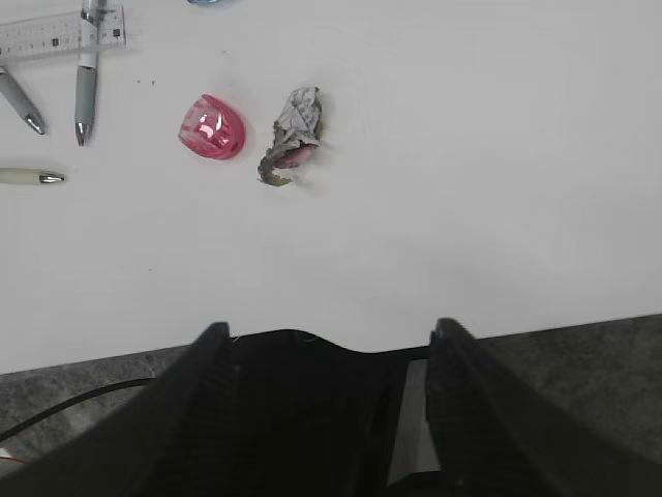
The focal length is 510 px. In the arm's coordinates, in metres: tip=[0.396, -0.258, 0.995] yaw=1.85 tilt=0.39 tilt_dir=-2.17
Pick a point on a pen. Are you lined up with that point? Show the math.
Pen: pixel (10, 88)
Going straight down, the gripper lands at: (407, 227)
Error right in the image ≈ -0.293 m
Error up in the image ≈ 0.095 m
Image right, in the arm's axes = (cos(yaw), sin(yaw)) = (cos(1.85), sin(1.85)) = (-0.276, 0.961)
Image up, in the arm's axes = (-sin(yaw), cos(yaw)) = (-0.961, -0.276)
Move = error right × image right + error up × image up = -0.293 × (-0.276, 0.961) + 0.095 × (-0.961, -0.276) = (-0.010, -0.308) m
Goal = tip + move = (0.396, -0.258) + (-0.010, -0.308) = (0.386, -0.566) m
Distance to move = √((-0.010)² + (-0.308)²) = 0.308 m
Lined up (within 0.02 m)? 0.308 ≥ 0.02, so no
